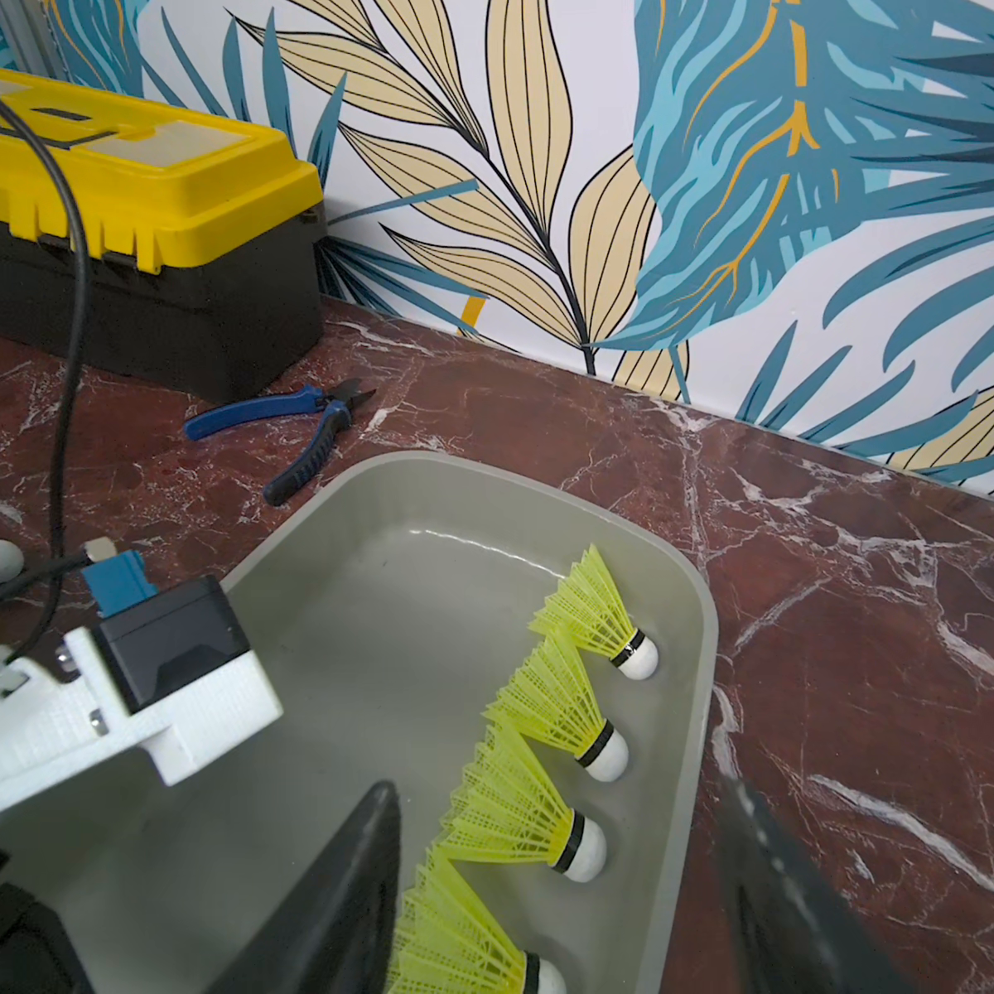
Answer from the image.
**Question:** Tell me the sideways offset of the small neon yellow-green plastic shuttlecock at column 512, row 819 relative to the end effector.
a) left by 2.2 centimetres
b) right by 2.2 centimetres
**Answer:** a

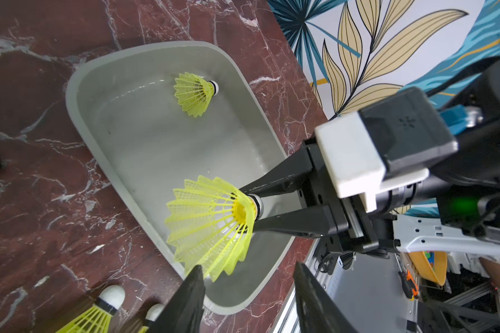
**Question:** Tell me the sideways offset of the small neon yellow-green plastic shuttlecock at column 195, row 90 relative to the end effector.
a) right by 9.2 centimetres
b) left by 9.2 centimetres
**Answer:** b

